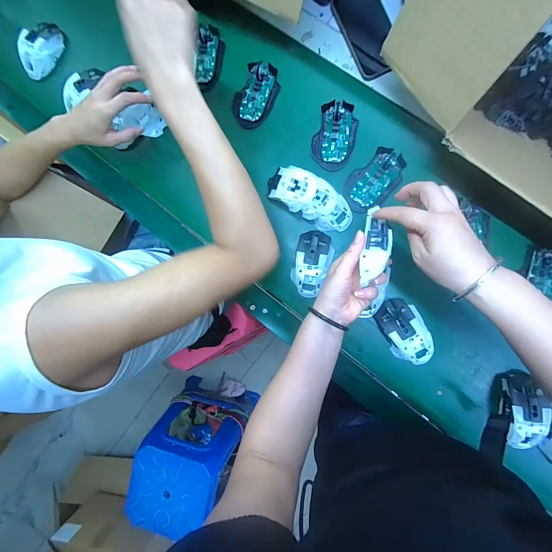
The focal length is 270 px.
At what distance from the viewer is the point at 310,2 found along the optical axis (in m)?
0.498

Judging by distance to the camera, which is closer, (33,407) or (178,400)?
(33,407)

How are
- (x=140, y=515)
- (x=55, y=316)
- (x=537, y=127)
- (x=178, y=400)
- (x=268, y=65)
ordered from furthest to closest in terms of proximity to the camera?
(x=178, y=400) > (x=140, y=515) > (x=268, y=65) > (x=537, y=127) > (x=55, y=316)

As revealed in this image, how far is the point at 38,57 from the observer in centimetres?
56.7

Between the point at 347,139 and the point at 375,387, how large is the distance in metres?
0.439

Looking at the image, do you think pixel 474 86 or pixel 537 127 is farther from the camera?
pixel 537 127

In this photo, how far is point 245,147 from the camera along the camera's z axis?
0.536 meters

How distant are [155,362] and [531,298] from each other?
1437mm

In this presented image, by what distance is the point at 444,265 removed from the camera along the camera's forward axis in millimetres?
278

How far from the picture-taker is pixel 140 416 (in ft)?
4.670

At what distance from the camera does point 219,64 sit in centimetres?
52.6

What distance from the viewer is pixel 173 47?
30.2 cm

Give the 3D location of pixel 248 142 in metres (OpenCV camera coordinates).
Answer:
(-0.054, -0.260, 0.532)

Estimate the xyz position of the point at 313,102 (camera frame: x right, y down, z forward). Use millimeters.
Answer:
(69, -321, 506)

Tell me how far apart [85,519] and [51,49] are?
1.561 meters

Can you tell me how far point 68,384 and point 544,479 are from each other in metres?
0.714

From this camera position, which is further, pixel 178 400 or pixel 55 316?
pixel 178 400

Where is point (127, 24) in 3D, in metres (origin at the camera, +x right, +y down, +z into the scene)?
(-0.164, -0.277, 0.302)

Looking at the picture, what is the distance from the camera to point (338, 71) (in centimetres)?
49.6

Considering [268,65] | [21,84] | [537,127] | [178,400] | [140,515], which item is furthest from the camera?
[178,400]

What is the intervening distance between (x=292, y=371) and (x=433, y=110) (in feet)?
1.251

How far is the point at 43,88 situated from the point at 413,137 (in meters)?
0.770

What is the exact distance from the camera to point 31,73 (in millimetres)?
584
